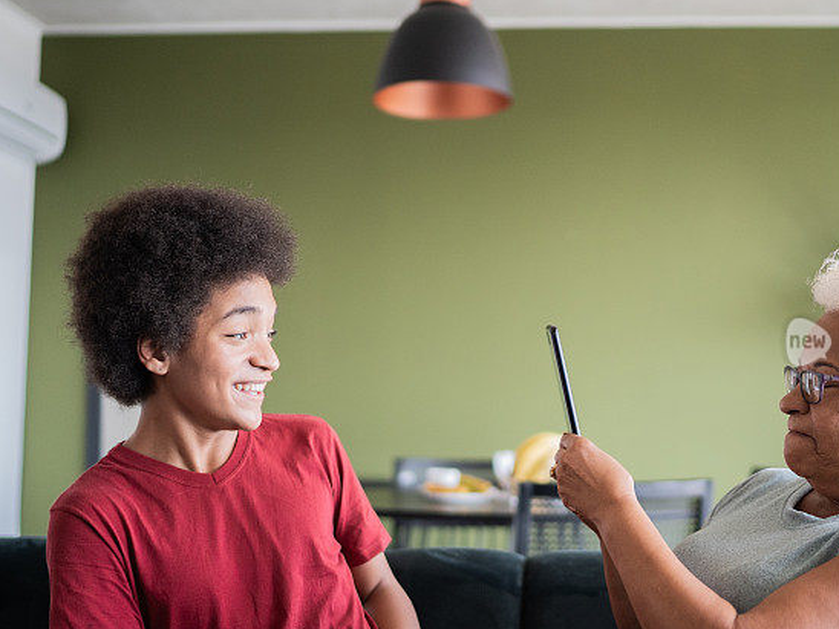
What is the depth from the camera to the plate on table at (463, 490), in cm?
310.5
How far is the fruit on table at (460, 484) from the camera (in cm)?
319.3
